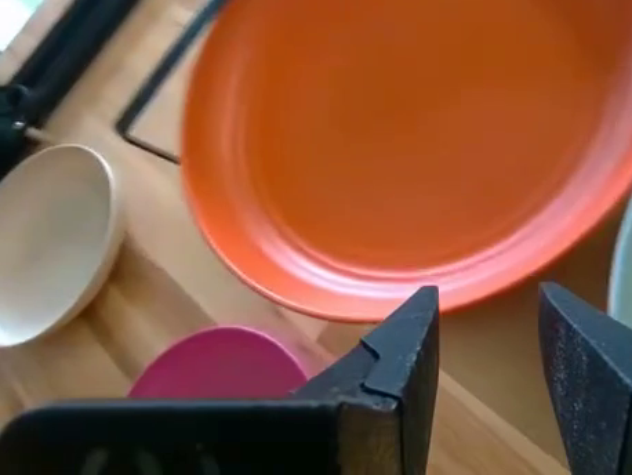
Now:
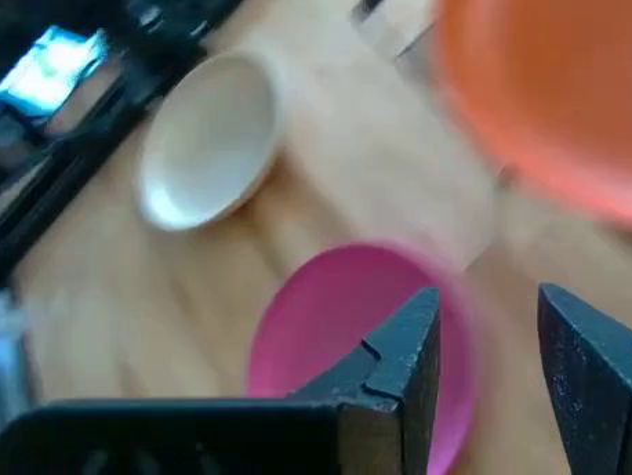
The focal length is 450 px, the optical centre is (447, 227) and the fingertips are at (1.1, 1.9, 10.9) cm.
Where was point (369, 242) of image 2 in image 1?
[225, 326]
